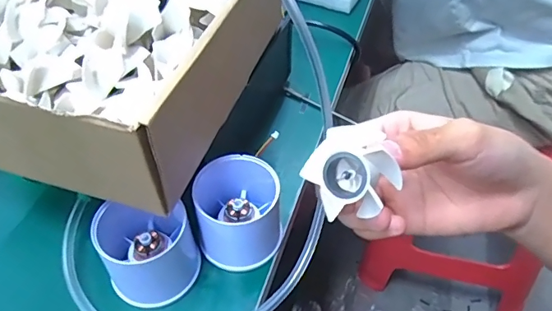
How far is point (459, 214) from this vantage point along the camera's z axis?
0.830 ft

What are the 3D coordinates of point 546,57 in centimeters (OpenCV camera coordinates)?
(35.7, -12.9, 60.6)

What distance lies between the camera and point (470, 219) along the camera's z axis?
253mm

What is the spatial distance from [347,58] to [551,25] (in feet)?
1.045

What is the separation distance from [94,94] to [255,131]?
18.1 cm

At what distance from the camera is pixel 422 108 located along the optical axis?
0.663m

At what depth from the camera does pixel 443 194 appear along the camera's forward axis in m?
0.251

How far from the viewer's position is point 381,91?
2.235 ft

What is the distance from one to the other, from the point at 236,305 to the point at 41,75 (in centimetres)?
17.7

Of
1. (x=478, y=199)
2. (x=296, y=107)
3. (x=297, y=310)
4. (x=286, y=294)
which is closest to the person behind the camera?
(x=478, y=199)

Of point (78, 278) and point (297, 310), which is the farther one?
point (297, 310)

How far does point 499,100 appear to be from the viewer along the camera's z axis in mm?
632

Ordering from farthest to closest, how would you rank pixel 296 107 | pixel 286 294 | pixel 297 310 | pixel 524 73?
pixel 297 310
pixel 524 73
pixel 296 107
pixel 286 294

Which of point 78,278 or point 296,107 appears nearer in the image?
point 78,278

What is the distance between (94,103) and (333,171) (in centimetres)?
13.4

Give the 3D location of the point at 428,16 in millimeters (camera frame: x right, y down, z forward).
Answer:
(211, -192, 637)

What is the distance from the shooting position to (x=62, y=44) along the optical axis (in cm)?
29.4

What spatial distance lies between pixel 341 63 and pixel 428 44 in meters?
0.298

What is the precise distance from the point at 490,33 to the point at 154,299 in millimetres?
554

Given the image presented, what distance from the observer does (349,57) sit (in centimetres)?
45.1

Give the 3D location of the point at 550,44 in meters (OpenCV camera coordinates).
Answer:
(0.363, -0.147, 0.607)

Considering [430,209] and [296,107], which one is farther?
[296,107]

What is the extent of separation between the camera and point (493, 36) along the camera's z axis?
0.609 meters
